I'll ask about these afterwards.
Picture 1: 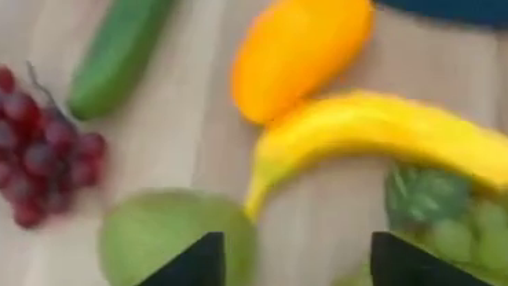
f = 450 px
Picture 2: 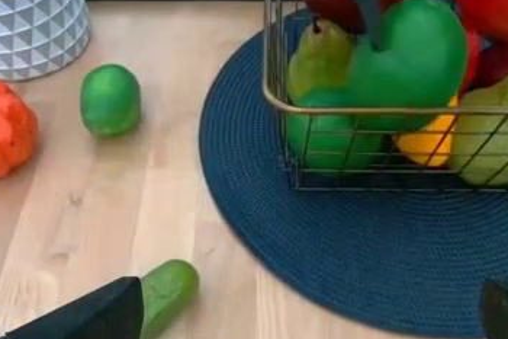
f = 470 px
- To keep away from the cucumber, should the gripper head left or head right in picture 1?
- Right
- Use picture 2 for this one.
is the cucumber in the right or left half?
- Left
